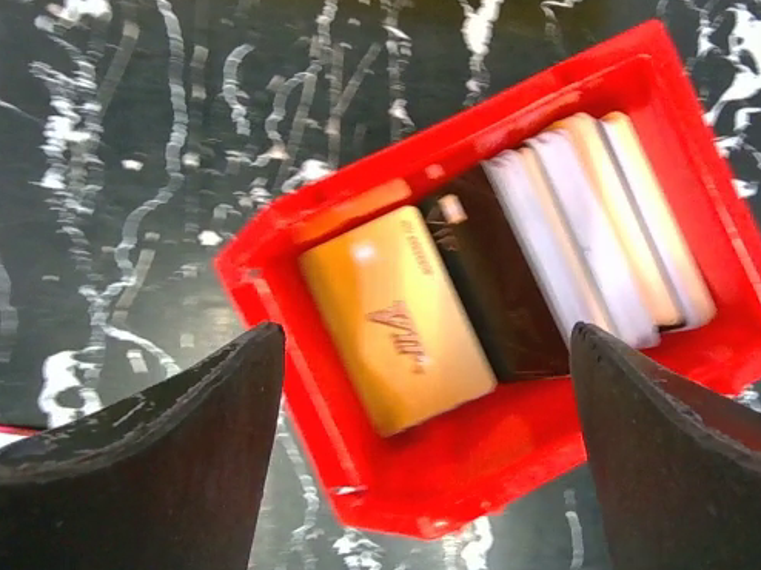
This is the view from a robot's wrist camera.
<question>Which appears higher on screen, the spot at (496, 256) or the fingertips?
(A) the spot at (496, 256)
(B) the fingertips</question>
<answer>A</answer>
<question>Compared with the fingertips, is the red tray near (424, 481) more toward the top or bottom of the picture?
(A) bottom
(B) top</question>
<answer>A</answer>
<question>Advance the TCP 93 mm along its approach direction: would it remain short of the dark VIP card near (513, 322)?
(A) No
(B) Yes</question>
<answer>A</answer>
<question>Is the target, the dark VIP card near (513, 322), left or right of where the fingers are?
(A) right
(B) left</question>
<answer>A</answer>
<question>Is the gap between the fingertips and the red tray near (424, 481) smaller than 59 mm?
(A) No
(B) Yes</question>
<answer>A</answer>
